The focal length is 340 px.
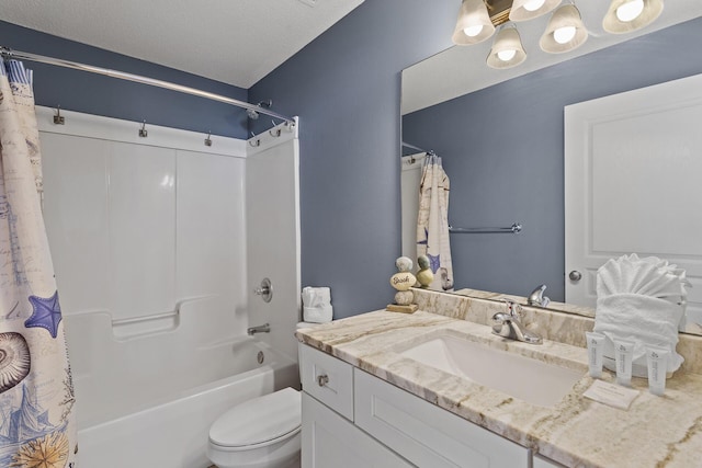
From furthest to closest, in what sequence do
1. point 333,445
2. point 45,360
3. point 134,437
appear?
point 134,437 → point 45,360 → point 333,445

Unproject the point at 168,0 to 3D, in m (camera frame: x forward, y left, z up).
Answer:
(1.66, 0.89, 1.14)

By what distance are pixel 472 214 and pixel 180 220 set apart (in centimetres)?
197

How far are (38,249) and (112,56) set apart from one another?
156 centimetres

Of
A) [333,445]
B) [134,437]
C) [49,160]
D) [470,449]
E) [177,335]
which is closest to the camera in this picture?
[470,449]

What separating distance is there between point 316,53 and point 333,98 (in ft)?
1.16

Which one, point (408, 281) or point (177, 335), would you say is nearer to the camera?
point (408, 281)

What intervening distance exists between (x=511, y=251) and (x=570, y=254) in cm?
18

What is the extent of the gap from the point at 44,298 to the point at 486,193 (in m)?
1.60

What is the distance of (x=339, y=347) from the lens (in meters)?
0.97

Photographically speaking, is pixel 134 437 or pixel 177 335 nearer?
pixel 134 437

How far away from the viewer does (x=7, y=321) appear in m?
1.14

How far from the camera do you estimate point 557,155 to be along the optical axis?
3.39 feet

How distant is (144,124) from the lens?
7.18 feet

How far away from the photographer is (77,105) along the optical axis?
2.02 meters

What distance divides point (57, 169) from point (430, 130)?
6.85 feet

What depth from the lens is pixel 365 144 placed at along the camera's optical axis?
165 centimetres

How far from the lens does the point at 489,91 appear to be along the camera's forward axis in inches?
47.6

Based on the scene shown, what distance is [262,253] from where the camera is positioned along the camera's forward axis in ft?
7.99

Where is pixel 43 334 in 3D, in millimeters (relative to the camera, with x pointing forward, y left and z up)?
(1161, 1053, -345)

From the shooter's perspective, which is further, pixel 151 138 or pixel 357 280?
pixel 151 138

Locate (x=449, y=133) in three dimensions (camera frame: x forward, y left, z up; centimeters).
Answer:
(133, -39, 40)

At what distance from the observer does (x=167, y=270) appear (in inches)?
90.9
